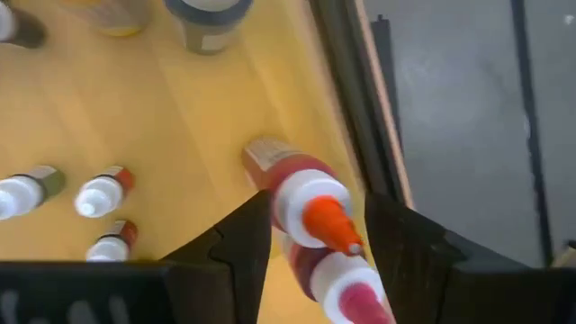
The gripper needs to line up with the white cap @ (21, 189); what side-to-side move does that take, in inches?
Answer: 5.2 inches left, approximately.
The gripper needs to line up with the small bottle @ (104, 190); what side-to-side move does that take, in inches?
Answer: 3.9 inches left, approximately.
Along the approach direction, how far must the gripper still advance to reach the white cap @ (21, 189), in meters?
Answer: 0.022 meters or so.
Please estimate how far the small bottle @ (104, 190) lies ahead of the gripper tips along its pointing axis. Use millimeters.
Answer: That'd be 30 millimeters.
